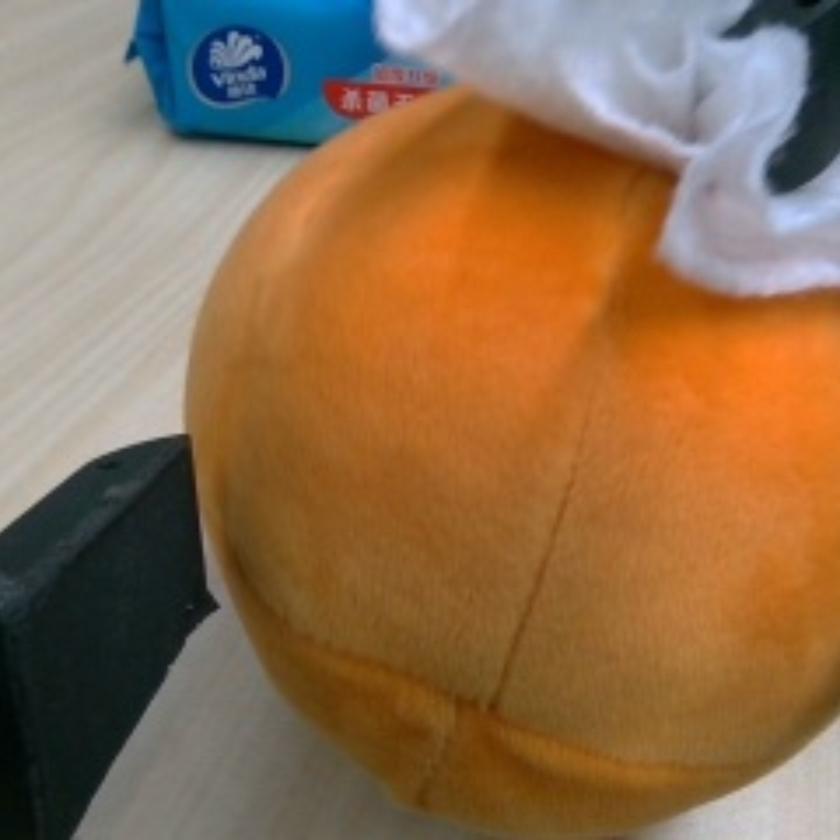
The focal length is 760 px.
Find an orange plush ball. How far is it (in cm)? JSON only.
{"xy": [537, 446], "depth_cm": 7.1}
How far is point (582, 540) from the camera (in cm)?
7.4
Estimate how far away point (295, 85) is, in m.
0.28
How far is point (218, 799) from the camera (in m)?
0.14
